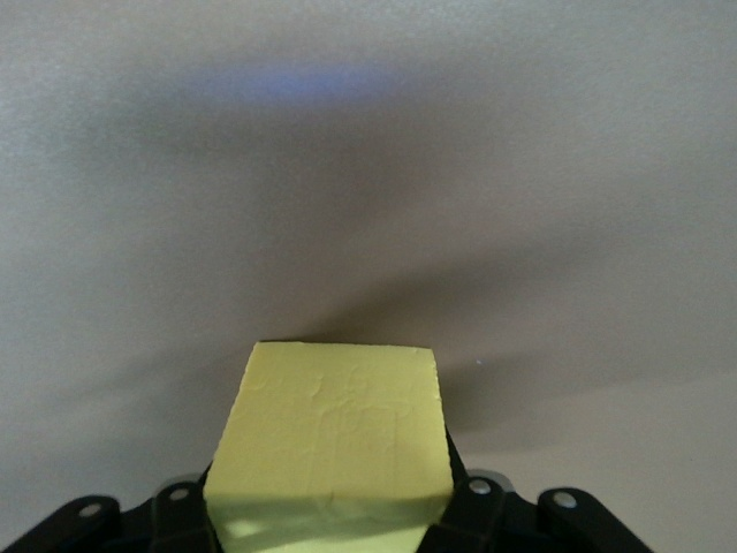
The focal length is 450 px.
- The point at 643,333 farther than the yellow cube near 332,432 by? Roughly is fine.
- 26 millimetres.
- Relative to the point at 370,93, how far back does the point at 538,259 sit? Roughly is fine.
- 22 millimetres.
- How far off is the yellow cube near 332,432 from the point at 370,93? Roughly is fine.
- 89 millimetres.
- Say the depth of the point at 555,262. Roughly is fine.
- 134 millimetres.
- Between the point at 542,498 and the point at 515,219, which is nearer the lens?
- The point at 542,498.
- Depth to the point at 531,169, please. Roughly is fine.
- 121 millimetres.
